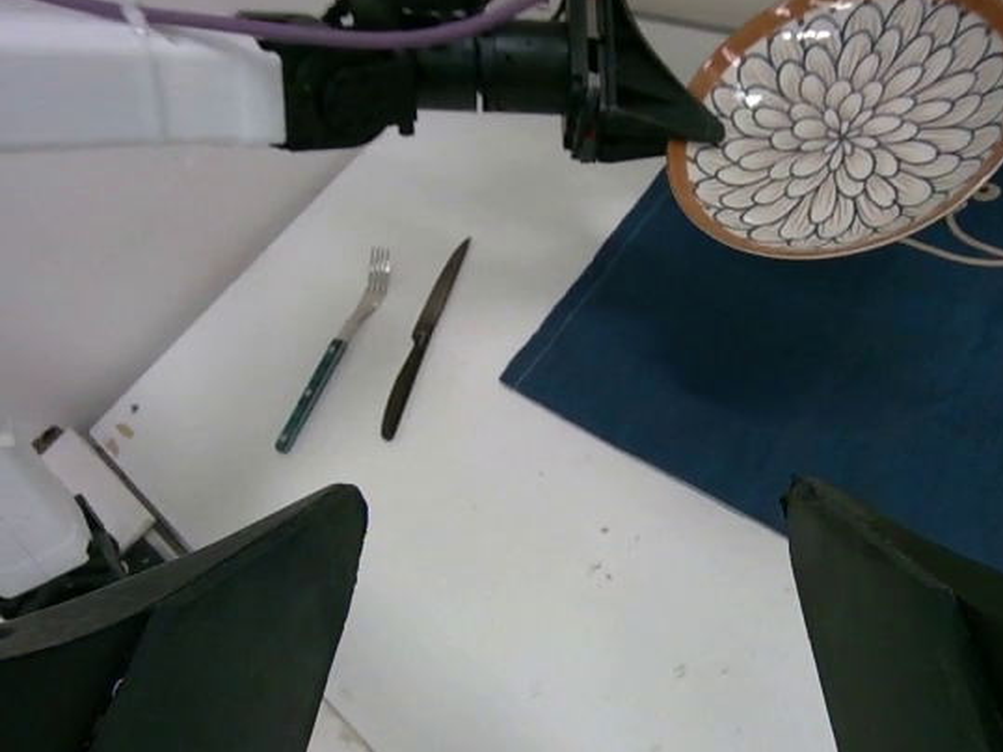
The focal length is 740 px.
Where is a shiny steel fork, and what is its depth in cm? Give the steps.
Location: (378, 263)
Edges: (289, 450), (388, 253)
Span in pixels = sqrt((388 - 289)^2 + (450 - 253)^2) = 220 px
Real span ≈ 21.6 cm
Distance = focal length * real span / span in pixels = 740 * 21.6 / 220 = 72.7 cm
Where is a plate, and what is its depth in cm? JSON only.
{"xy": [875, 95], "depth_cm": 44.2}
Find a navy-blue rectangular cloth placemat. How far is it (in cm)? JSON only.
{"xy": [987, 384], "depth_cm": 48.0}
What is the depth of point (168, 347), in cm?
77.5
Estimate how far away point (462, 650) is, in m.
0.500
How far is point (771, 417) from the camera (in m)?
0.514
